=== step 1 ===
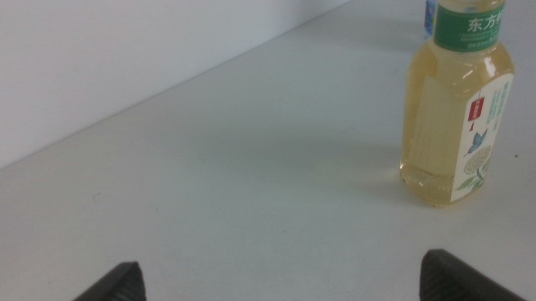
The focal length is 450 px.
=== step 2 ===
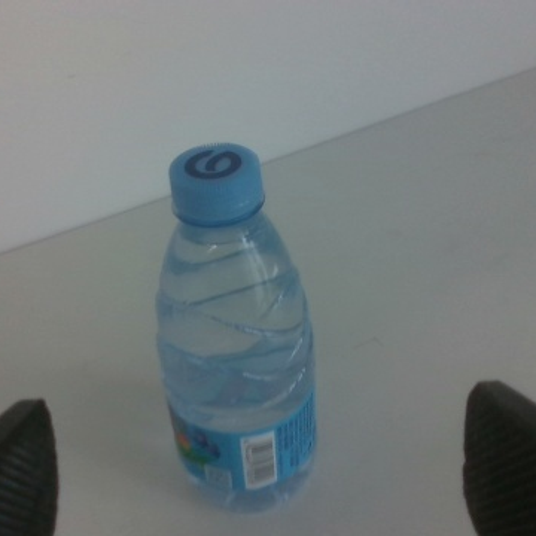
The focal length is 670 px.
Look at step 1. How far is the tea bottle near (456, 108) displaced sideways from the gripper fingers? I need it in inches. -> 4.6 to the right
